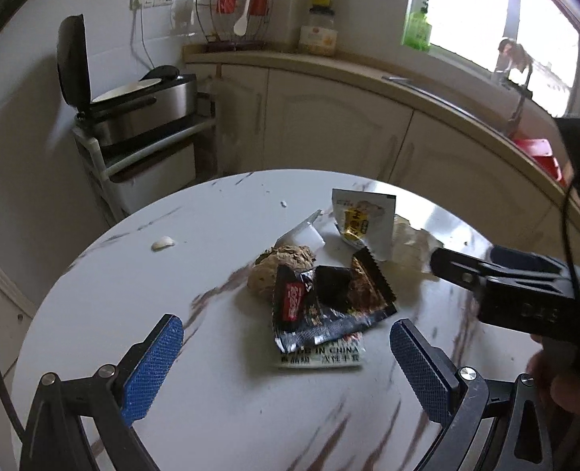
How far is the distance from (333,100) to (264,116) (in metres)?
0.271

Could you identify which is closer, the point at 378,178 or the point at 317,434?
the point at 317,434

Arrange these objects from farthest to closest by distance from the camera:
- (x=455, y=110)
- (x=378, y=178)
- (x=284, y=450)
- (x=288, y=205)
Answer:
1. (x=378, y=178)
2. (x=455, y=110)
3. (x=288, y=205)
4. (x=284, y=450)

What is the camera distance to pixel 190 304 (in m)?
0.197

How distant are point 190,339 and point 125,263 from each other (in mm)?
108

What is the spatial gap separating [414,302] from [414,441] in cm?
13.3

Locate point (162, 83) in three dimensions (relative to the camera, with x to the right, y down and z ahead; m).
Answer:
(-0.392, -0.479, 0.615)

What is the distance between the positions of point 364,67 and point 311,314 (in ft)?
3.288

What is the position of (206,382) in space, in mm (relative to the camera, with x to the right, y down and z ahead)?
(-60, 105, 155)

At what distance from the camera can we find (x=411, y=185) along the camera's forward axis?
64.9 centimetres

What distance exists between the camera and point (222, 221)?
267 mm

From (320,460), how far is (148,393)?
132 millimetres

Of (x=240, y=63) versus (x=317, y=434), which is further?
(x=240, y=63)

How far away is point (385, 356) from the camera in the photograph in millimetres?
182

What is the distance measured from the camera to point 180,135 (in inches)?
29.04

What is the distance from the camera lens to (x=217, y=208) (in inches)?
11.06

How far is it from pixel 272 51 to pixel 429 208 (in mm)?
948

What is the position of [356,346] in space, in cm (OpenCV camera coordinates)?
(5.3, 8.8, 18.3)

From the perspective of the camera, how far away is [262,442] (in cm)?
12.9

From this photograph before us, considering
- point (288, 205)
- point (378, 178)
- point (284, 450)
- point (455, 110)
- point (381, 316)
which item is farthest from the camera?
point (378, 178)

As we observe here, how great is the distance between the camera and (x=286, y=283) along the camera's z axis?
17.7cm

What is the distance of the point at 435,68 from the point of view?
0.804m

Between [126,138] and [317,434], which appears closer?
[317,434]
